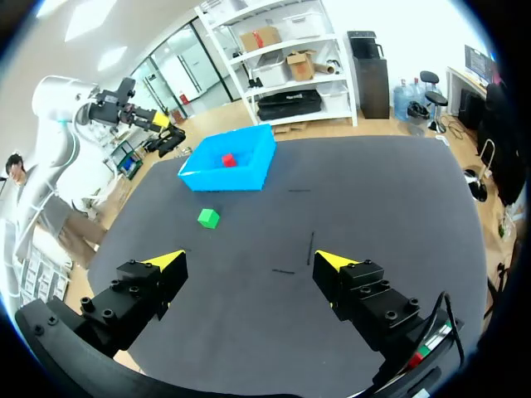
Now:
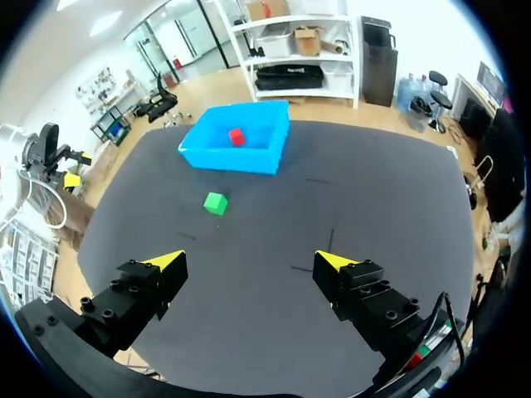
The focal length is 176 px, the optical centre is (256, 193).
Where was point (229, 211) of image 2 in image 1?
[220, 224]
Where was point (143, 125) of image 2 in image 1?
[153, 159]
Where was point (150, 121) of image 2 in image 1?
[160, 156]
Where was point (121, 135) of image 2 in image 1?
[133, 169]
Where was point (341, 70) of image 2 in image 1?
[336, 89]
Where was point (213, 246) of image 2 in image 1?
[205, 256]
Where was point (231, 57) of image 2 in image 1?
[233, 90]
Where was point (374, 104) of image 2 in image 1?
[373, 119]
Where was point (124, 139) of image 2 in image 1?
[136, 174]
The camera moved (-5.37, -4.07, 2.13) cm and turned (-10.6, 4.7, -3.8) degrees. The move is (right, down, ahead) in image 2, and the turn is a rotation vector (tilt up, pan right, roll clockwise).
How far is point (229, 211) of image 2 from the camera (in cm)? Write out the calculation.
Match in image 1: (220, 224)
Lens distortion: small
Without the rotation = (220, 224) rotated by (10.6, -4.7, 3.8) degrees = (204, 188)
Disparity in x = 204 - 229 = -25 px
Pixels from centre = 204 - 256 = -52 px
Depth = (focal length × move right - pixels from centre × move ahead) / disparity = (176 × (-5.37) - (-52) × 2.13) / (-25) = (-945.12 - (-110.76)) / (-25) = -834.36 / (-25) = 33.4 cm
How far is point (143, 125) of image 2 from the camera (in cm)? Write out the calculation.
Match in image 1: (153, 159)
Lens distortion: too large to triangulate
Depth by eye ≈ 271.2 cm
